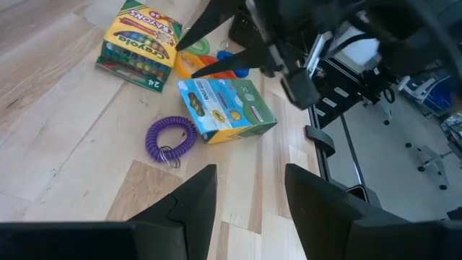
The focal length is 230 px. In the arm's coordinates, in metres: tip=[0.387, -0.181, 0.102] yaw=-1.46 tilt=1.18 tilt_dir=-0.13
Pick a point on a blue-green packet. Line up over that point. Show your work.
Blue-green packet: at (227, 108)
Going straight down, the gripper lands at: (173, 243)
Error right in the picture ≈ 0.025 m
Error up in the picture ≈ 0.138 m
Picture right, in the arm's axes = (cos(yaw), sin(yaw)) = (cos(-1.46), sin(-1.46)) = (0.111, -0.994)
Picture up, in the arm's axes = (-sin(yaw), cos(yaw)) = (0.994, 0.111)
Move = error right × picture right + error up × picture up = 0.025 × (0.111, -0.994) + 0.138 × (0.994, 0.111) = (0.140, -0.010) m
Goal = tip + move = (0.387, -0.181) + (0.140, -0.010) = (0.527, -0.191) m
Distance to move = √(0.140² + (-0.010)²) = 0.140 m
Already lined up (within 0.02 m)? 0.140 ≥ 0.02, so no
